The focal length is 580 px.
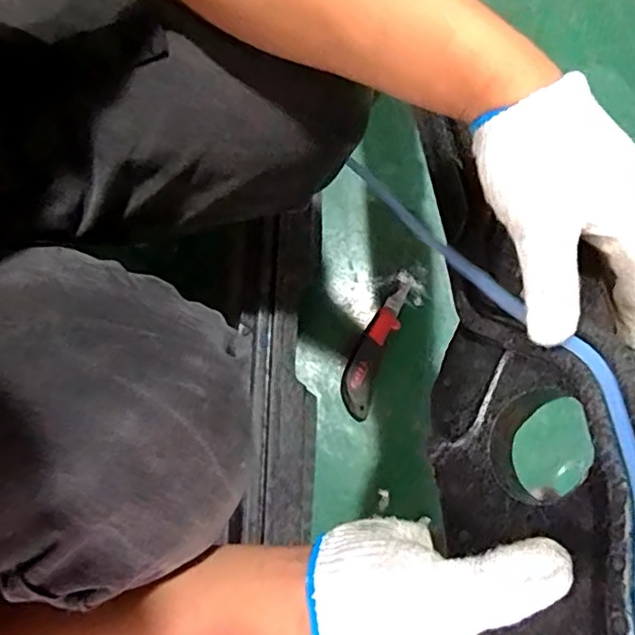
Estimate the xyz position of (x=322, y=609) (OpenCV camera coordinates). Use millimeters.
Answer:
(3, 151, 306)

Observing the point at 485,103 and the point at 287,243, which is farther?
the point at 287,243

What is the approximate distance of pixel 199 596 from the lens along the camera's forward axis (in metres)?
0.33

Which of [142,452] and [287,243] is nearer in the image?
[142,452]

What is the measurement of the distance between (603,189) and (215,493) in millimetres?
253

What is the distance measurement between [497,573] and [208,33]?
1.200ft

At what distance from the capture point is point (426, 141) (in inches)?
18.64

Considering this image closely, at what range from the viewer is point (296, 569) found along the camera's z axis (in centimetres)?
33.0

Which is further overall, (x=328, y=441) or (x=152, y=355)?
(x=328, y=441)

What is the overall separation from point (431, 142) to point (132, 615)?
38.7 centimetres

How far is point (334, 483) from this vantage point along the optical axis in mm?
673

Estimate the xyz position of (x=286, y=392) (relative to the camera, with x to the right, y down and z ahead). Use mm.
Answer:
(-33, 80, 631)

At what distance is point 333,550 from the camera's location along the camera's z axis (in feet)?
1.06

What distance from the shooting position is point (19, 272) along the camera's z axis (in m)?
0.35

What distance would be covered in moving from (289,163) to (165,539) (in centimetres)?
26.1

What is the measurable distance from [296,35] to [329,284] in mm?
421

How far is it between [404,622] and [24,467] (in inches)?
7.76

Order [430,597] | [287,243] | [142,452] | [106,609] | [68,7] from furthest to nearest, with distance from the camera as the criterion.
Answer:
[287,243] → [68,7] → [106,609] → [430,597] → [142,452]

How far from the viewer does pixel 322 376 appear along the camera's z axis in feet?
2.32

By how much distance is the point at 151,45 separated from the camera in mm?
388

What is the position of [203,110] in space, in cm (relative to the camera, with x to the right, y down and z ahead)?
(-7.7, -14.1, 39.4)

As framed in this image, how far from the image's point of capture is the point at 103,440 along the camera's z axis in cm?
26.1

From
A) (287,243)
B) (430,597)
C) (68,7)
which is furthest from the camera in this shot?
(287,243)
